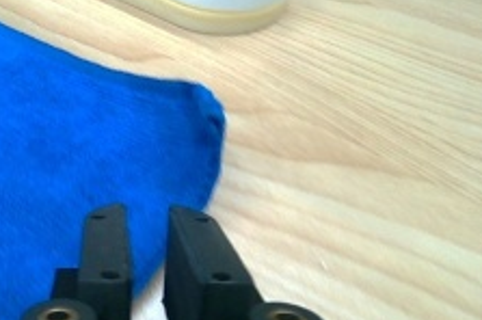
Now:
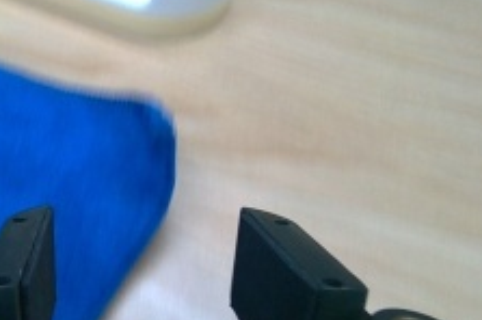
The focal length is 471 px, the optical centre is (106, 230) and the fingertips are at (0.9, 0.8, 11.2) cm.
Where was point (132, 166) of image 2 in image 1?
[173, 160]
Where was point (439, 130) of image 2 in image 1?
out of view
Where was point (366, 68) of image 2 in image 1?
[429, 82]
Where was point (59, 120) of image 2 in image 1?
[101, 104]
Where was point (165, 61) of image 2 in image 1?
[215, 58]
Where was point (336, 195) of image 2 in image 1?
[387, 211]
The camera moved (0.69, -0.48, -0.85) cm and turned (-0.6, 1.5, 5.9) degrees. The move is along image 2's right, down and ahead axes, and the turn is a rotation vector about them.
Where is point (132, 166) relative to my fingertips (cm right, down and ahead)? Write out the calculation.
Same point in image 1: (173, 160)
Lens distortion: small
With the camera's turn undone = (173, 160) rotated by (0.6, -1.5, -5.9) degrees = (153, 149)
Disparity in x = 153 - 132 = 21 px
Pixels from centre = 153 - 106 = 47 px
Depth = (focal length * move right - pixels from centre * move ahead) / disparity = (471 * 0.69 - 47 * (-0.85)) / 21 = (324.99 - (-39.95)) / 21 = 364.94 / 21 = 17.4 cm
Right of the camera = (x - centre x) * depth / focal length = (132 - 106) * 17.4 / 471 = 1.0 cm
Down from the camera = (y - centre y) * depth / focal length = (166 - 230) * 17.4 / 471 = -2.4 cm
From the fingertips = (right, down, depth) - fingertips = (1.0, -2.4, 17.4) - (0.9, 0.8, 11.2) = (0.1, -3.2, 6.2) cm
Between the fingers? no
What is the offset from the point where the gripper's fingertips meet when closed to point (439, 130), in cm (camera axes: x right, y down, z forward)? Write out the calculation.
Same point in image 1: out of view, so can't triangulate
Depth ≈ 17.9 cm
Right of the camera = (x - centre x) * depth / focal length = (439 - 106) * 17.9 / 471 = 12.7 cm
Down from the camera = (y - centre y) * depth / focal length = (130 - 230) * 17.9 / 471 = -3.8 cm
From the fingertips = (right, down, depth) - fingertips = (12.7, -3.8, 17.9) - (0.9, 0.8, 11.2) = (11.8, -4.6, 6.7) cm
Between the fingers? no
